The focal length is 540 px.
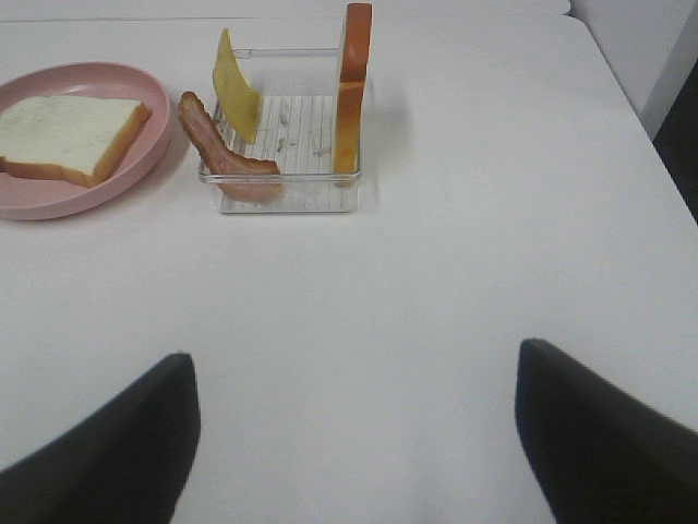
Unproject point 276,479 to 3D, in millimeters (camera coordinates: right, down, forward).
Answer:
(-44, 144, 331)

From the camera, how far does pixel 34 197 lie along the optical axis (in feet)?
1.585

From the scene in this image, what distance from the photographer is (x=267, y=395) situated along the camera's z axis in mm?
366

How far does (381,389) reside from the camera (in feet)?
1.205

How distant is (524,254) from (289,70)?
1.019 ft

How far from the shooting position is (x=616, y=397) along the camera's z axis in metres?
0.091

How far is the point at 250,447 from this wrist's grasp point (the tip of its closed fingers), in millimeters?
252

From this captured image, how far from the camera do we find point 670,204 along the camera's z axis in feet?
1.548

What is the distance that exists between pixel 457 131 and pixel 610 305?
224 mm

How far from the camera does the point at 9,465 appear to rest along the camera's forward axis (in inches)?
13.27

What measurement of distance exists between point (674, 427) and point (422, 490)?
0.271m

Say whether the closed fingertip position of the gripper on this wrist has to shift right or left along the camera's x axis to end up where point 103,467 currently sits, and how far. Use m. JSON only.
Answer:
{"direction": "left", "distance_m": 0.035}

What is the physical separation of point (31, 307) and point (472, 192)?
0.369m

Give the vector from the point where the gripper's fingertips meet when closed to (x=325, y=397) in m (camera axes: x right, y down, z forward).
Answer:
(-0.016, 0.073, 0.244)

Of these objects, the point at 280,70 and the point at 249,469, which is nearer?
the point at 249,469

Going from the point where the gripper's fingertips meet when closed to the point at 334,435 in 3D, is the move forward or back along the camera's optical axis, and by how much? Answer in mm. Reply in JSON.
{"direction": "forward", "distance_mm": 227}

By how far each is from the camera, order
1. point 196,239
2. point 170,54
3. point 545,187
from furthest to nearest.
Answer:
point 170,54, point 545,187, point 196,239

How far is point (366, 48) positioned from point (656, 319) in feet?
0.960

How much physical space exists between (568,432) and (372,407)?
274 mm

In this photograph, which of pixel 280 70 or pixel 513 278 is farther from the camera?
pixel 280 70

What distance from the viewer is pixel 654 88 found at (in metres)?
0.538

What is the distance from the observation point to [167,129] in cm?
51.0

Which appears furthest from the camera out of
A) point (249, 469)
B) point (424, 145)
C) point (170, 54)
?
point (170, 54)

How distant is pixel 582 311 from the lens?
0.404 m

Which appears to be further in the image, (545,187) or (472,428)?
(545,187)

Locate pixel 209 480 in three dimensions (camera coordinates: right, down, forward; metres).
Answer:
(-0.084, 0.144, 0.332)

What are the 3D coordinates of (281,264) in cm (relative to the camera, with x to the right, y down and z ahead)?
(-5.4, 1.9, 43.8)
